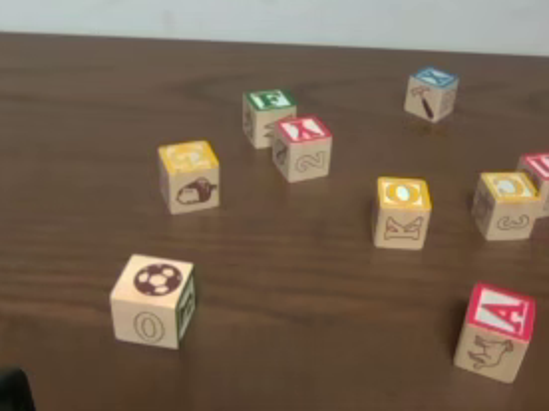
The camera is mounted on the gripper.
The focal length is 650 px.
How wide is the cube at pixel (x=189, y=163), for grasping purposes?
Answer:
roughly 1.3 inches
Can you see whether the cube at pixel (x=189, y=163) or the block at pixel (x=154, y=292) is farther from the camera?
Answer:
The cube is further.
